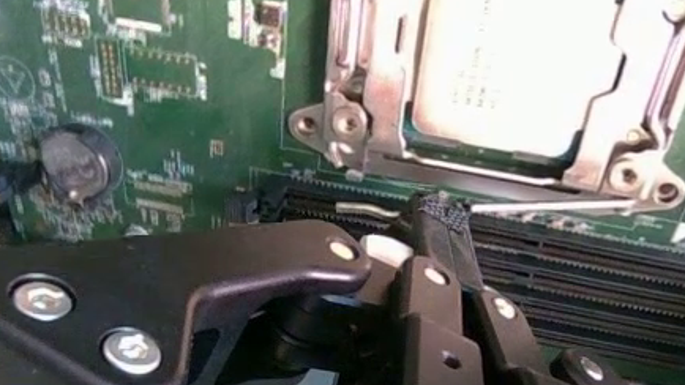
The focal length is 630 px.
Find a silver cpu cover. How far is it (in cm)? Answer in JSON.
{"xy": [359, 52], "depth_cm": 14.6}
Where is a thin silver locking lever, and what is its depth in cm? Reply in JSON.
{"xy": [576, 204], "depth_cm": 16.1}
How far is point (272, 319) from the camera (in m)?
0.108
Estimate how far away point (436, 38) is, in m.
0.140
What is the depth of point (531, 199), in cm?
16.3
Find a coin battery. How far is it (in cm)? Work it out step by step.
Position in the image: (79, 168)
Opposite edges: (74, 125), (88, 206)
Apparent size = √((88 − 74)² + (206 − 125)²) = 82 px
Real size ≈ 2.4 cm
Depth = focal length × real size ÷ apparent size = 630 × 2.4 ÷ 82 = 18.4 cm
